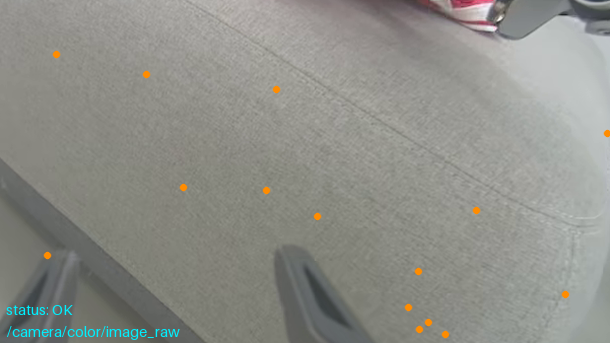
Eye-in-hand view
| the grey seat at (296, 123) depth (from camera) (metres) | 0.32 |
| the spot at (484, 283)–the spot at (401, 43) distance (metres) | 0.17 |
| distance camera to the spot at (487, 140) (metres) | 0.32 |
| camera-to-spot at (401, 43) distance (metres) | 0.37 |
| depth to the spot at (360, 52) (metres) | 0.35 |
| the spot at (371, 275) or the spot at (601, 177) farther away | spot at (601, 177) |
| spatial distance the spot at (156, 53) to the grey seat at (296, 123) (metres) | 0.11 |
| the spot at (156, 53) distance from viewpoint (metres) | 0.35 |
